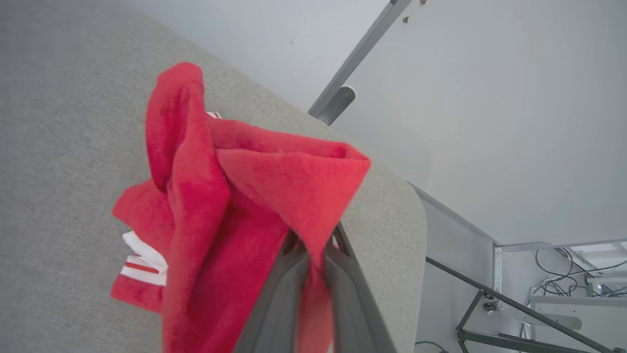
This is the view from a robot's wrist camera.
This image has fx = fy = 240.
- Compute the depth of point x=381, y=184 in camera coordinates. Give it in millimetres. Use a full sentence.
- The range from the camera to point x=381, y=184 is 383 mm.
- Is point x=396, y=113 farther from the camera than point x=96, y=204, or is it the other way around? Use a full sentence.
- Of point x=396, y=113 and point x=96, y=204, the one farther from the camera is point x=396, y=113.
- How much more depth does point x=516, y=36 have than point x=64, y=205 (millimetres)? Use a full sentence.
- The distance from the camera to point x=516, y=36 exceeds that to point x=64, y=205 by 184 mm.
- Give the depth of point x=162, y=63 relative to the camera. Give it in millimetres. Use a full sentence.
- Point x=162, y=63 appears at a camera distance of 289 mm.
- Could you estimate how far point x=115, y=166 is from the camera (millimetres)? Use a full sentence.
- The distance from the camera to point x=115, y=166 is 223 mm.
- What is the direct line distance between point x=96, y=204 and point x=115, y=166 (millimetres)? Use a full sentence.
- Between point x=96, y=204 and point x=115, y=166, the distance is 38 mm.
